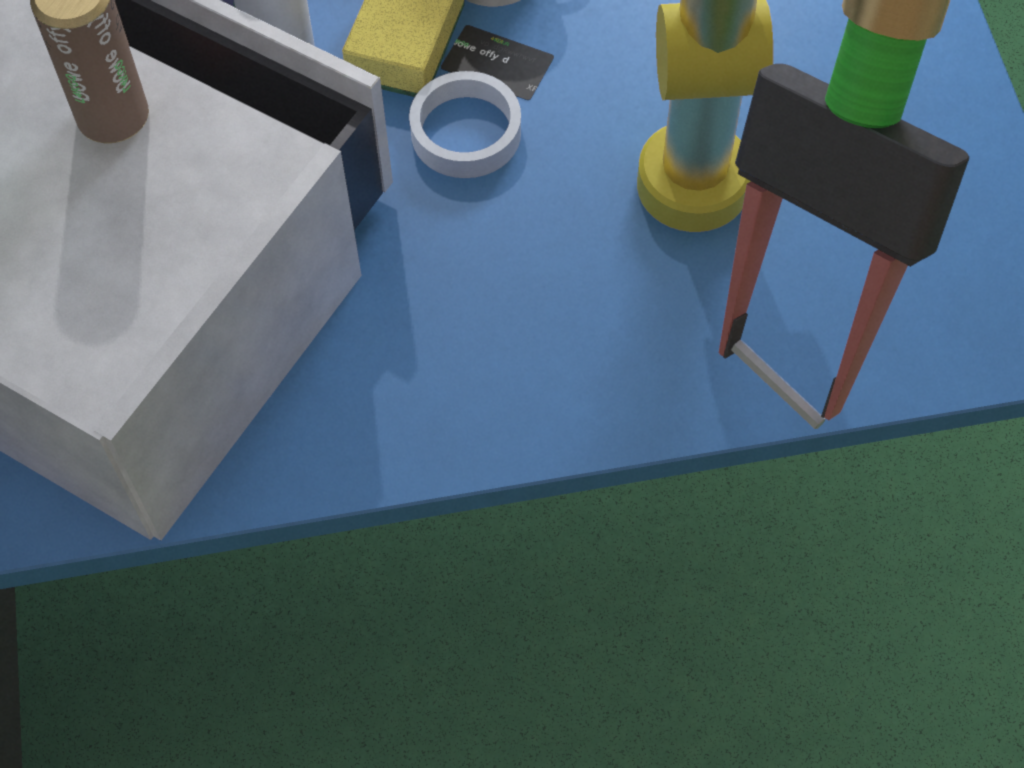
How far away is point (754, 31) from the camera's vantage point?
1192 millimetres

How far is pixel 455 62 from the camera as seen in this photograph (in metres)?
1.446

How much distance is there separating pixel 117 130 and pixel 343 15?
0.348 m

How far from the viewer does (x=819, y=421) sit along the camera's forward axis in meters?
1.027

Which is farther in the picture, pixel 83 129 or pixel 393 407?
pixel 393 407

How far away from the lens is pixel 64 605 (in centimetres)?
221.8

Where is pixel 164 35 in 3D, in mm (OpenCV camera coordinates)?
(-279, -280, 1336)

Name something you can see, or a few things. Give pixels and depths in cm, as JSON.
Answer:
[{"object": "card", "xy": [499, 60], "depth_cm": 144.6}, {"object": "can", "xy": [93, 66], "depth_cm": 112.3}]

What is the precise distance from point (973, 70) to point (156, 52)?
695 millimetres

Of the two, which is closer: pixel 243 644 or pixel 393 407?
pixel 393 407

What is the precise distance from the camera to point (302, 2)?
1390mm

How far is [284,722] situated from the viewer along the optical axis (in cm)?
214.0

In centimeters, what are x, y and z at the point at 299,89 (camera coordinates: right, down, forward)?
(-16.4, -22.8, 128.7)

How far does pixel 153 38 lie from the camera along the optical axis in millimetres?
1350

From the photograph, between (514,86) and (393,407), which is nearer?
(393,407)

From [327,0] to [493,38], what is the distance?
0.155m

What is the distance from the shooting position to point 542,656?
2.179 meters

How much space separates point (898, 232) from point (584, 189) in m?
0.487
